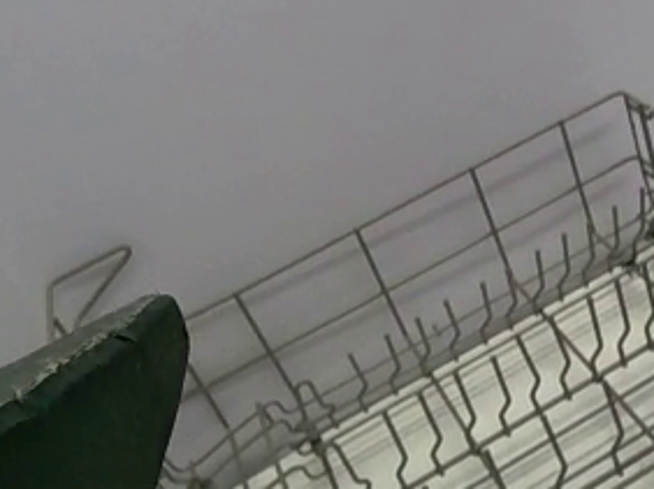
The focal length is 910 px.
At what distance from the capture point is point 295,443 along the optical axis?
795mm

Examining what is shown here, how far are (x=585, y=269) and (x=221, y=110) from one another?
14.24 inches

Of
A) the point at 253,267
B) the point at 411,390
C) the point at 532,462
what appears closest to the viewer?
the point at 532,462

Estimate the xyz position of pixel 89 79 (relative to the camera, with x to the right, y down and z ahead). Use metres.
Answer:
(-0.159, -0.113, 0.645)

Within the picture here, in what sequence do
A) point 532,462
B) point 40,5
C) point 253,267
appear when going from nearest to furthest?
point 40,5 < point 532,462 < point 253,267

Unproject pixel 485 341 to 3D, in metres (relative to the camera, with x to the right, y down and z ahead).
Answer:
(0.142, 0.087, 0.806)

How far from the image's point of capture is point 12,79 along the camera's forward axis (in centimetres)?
63.0

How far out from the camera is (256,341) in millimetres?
772

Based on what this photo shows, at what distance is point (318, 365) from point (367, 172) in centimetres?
17.8

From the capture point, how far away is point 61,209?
677 mm

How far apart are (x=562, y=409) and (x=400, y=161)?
0.783ft

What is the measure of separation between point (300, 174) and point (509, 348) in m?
0.24

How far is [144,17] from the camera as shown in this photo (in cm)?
63.8

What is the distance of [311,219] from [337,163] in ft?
0.16

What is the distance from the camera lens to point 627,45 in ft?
2.49

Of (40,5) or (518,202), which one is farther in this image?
(518,202)

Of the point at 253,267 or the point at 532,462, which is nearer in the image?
the point at 532,462

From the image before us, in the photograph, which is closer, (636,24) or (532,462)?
(532,462)

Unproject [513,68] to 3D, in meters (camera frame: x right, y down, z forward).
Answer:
(0.154, -0.146, 0.736)

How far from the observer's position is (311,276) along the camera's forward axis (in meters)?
0.76

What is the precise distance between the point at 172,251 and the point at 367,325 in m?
0.18

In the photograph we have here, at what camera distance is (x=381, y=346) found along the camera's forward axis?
81.0cm

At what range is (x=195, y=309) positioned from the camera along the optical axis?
741 mm
